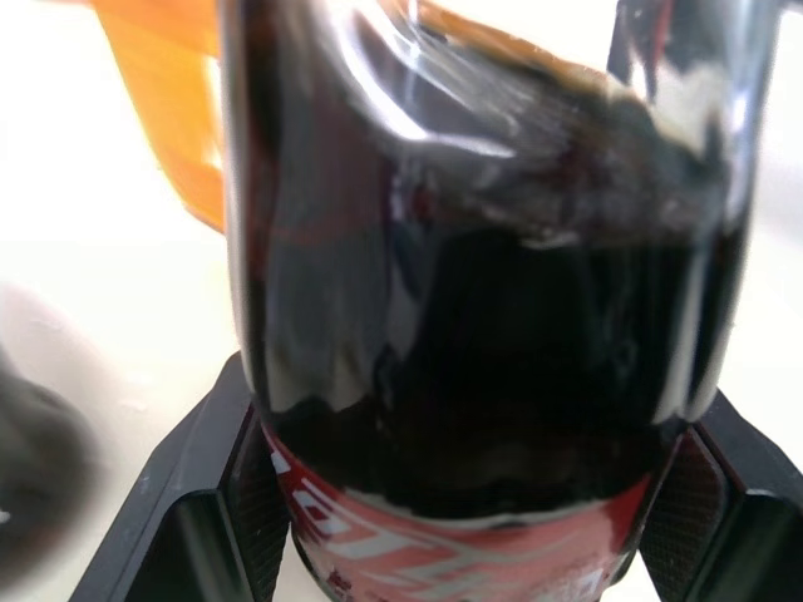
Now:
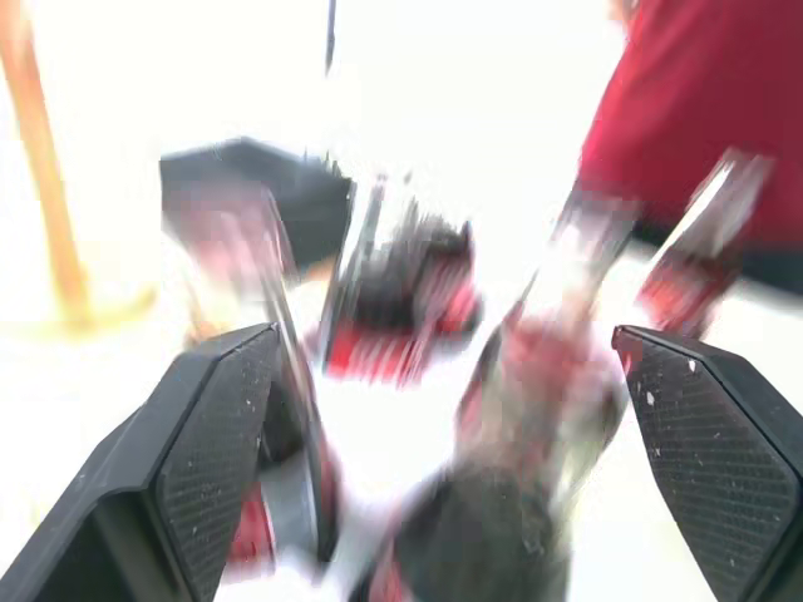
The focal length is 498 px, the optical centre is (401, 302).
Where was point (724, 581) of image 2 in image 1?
on the gripper
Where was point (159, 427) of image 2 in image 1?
on the gripper
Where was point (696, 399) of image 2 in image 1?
on the gripper
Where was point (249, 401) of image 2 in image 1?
on the gripper
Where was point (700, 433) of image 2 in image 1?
on the gripper
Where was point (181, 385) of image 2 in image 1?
on the gripper
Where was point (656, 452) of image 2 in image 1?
on the gripper
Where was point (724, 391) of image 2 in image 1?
on the gripper
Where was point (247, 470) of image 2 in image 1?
on the gripper
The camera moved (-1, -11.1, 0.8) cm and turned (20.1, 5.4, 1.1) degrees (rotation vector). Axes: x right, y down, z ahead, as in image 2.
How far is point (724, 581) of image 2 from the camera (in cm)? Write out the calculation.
Same point in image 1: it moves with the camera, so can't triangulate
Depth by eye ~ 6.8 cm
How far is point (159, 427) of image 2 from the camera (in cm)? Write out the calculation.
Same point in image 1: it moves with the camera, so can't triangulate
Depth by eye ~ 6.2 cm
